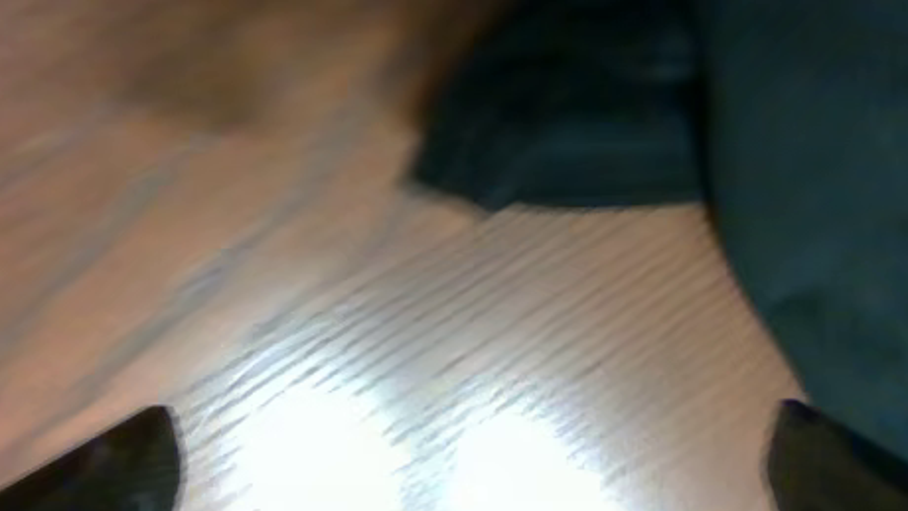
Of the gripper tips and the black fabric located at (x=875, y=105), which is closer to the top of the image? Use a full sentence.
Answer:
The black fabric located at (x=875, y=105) is closer to the top edge than the gripper tips.
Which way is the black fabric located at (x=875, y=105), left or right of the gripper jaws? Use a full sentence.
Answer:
Relative to the end effector, the black fabric located at (x=875, y=105) falls on the right.
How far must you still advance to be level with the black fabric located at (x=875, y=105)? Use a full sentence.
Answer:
Measured along the approach axis, the fingertips are short of the black fabric located at (x=875, y=105) by 78 mm.
